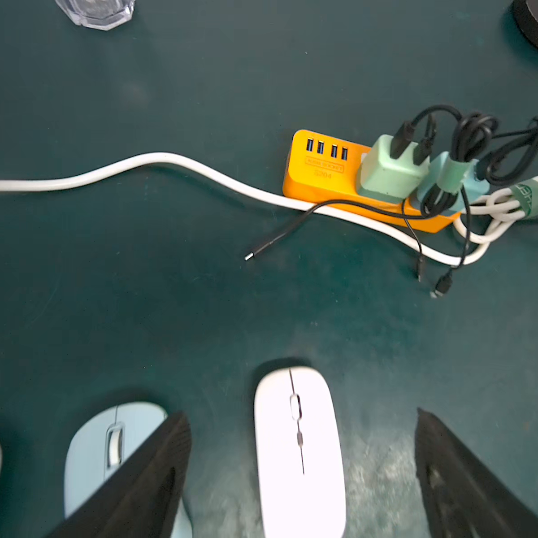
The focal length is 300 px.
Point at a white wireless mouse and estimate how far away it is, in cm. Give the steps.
Location: (301, 475)
Endpoints: (257, 456), (340, 450)
Size in the image = sqrt((340 - 257)^2 + (456 - 450)^2) = 83 px
Real size: about 5.6 cm
Depth = focal length * real size / size in the image = 300 * 5.6 / 83 = 20.2 cm
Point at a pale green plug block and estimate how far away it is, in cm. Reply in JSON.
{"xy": [388, 178], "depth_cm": 22.1}
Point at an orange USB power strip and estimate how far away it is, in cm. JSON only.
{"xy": [325, 159], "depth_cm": 25.2}
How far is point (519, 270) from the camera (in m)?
0.298
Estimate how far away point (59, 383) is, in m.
0.202
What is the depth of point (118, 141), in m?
0.252
